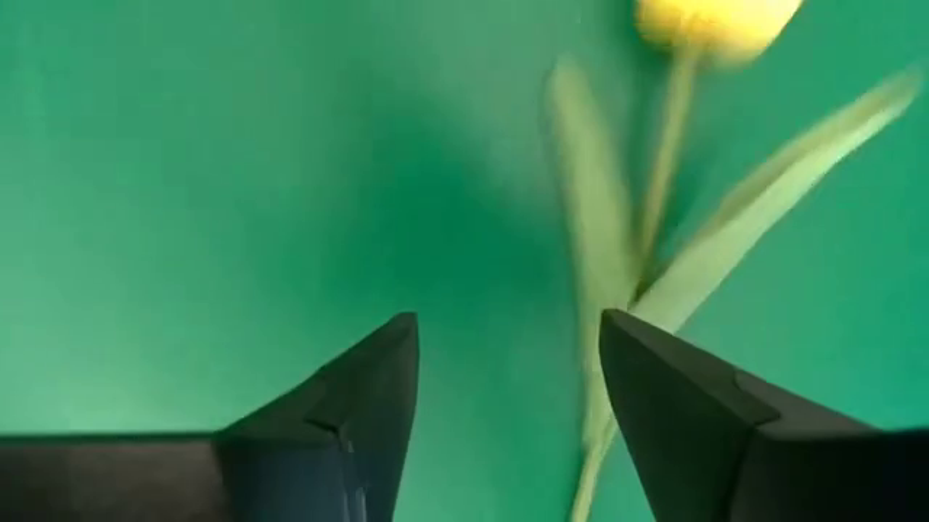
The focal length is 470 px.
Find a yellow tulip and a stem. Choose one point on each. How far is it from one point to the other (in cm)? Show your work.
Yellow tulip: at (730, 28), depth: about 11.4 cm
Stem: at (685, 60), depth: about 12.3 cm
Gap in the image plane: about 0.7 cm
Depth gap = 12.3 - 11.4 = 0.9 cm
Total distance = sqrt(gap in the image plane^2 + depth gap^2) = sqrt(0.7^2 + 0.9^2) = 1.1 cm
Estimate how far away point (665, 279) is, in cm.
13.3
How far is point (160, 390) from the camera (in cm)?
13.3
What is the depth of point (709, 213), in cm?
13.3
